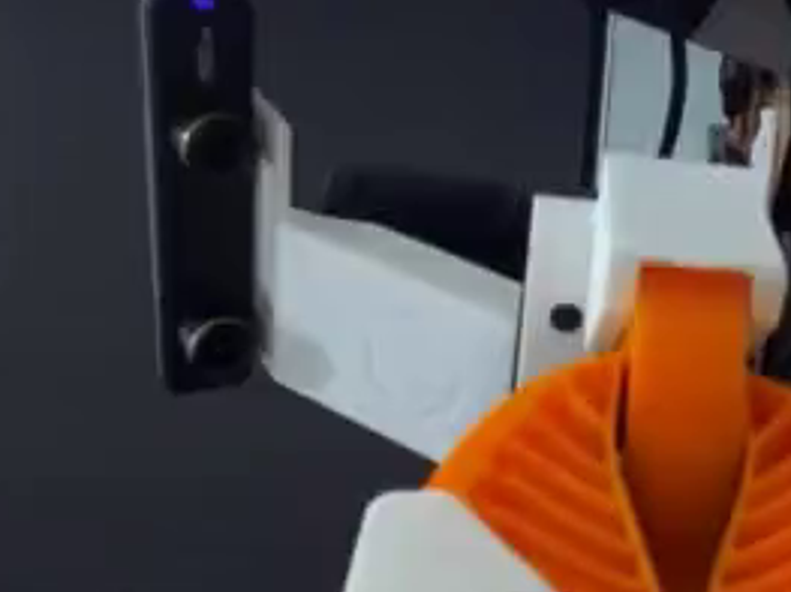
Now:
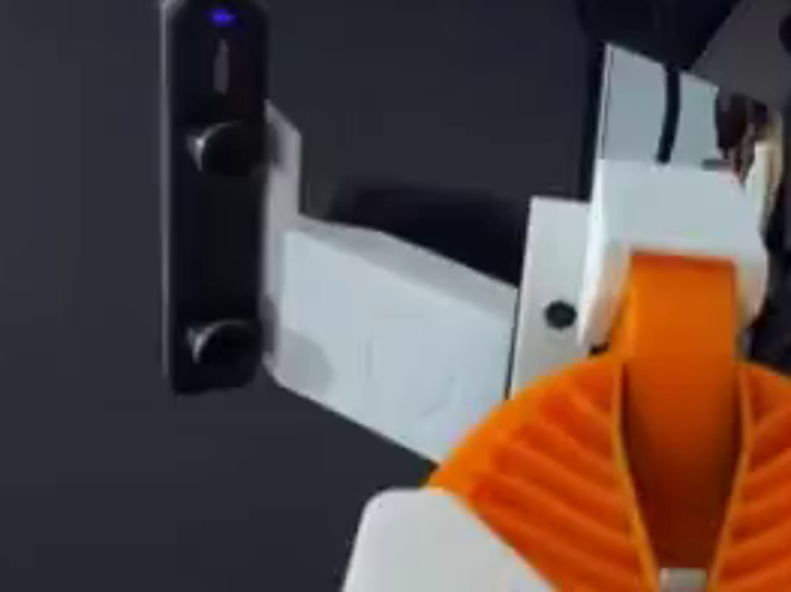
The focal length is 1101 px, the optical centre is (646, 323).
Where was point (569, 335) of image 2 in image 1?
[576, 339]
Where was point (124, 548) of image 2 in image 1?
[139, 527]
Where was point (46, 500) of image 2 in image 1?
[59, 481]
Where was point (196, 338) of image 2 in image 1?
[190, 337]
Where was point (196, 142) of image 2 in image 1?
[181, 136]
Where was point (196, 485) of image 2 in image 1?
[208, 463]
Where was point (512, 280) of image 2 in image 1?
[515, 277]
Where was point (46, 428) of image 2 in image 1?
[57, 409]
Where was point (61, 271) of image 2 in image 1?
[67, 252]
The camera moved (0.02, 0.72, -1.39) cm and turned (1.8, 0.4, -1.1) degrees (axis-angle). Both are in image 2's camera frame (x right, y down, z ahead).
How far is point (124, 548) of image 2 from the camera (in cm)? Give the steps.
Same point in image 1: (139, 527)
Lens distortion: small
Without the rotation = (139, 527) rotated by (-1.8, -0.4, 1.1) degrees = (122, 554)
Disparity in y = 554 − 548 = 6 px, too small to triangulate
Estimated depth ≈ 235.3 cm
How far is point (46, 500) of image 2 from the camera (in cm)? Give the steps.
Same point in image 1: (59, 481)
Lens distortion: small
Without the rotation = (59, 481) rotated by (-1.8, -0.4, 1.1) degrees = (43, 506)
Disparity in y = 506 − 500 = 6 px, too small to triangulate
Estimated depth ≈ 239.6 cm
